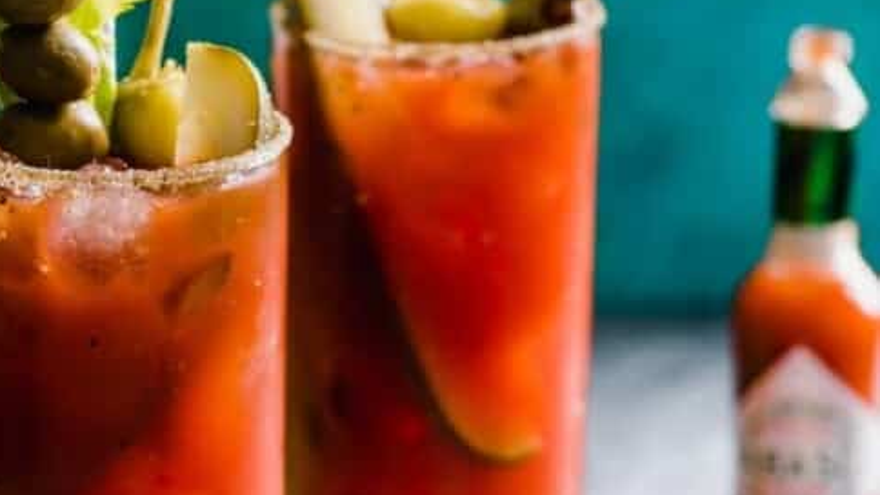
- Estimate the camera's range to the bloody mary cocktail located at (439, 383).
A) 512 mm
B) 236 mm
C) 754 mm
D) 347 mm
- C) 754 mm
- Estimate the camera's range to the ice cube located at (100, 230).
A) 667 mm
B) 1320 mm
- A) 667 mm
- Estimate the camera's range to the olive skewer located at (42, 46).
A) 653 mm
B) 364 mm
- A) 653 mm
- Estimate the camera's range to the spot at pixel (246, 137).
A) 2256 mm
B) 4106 mm
C) 1240 mm
D) 681 mm
- D) 681 mm
- Estimate the camera's range to the spot at pixel (797, 133).
A) 833 mm
B) 1483 mm
C) 263 mm
D) 469 mm
- A) 833 mm
- Estimate the camera's range to the spot at pixel (511, 159).
A) 745 mm
B) 183 mm
C) 370 mm
- A) 745 mm
- Next, the distance between the spot at pixel (388, 8) and the olive skewer located at (42, 46).
A) 61 mm
B) 127 mm
- B) 127 mm
